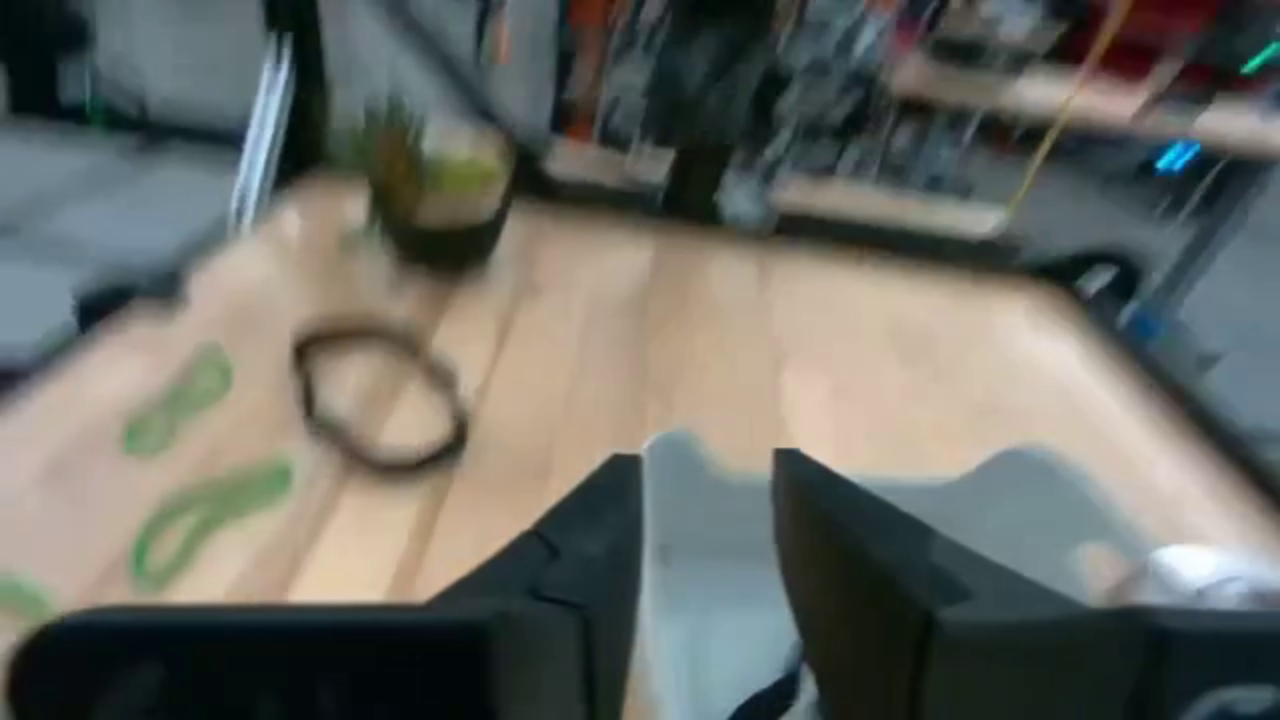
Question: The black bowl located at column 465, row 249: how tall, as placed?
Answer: 1.8 inches

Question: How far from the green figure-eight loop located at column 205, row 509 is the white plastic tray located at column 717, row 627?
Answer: 9.2 inches

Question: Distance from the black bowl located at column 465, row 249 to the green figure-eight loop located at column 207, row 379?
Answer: 7.1 inches

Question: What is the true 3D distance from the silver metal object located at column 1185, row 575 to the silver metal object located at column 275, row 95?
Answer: 26.8 inches

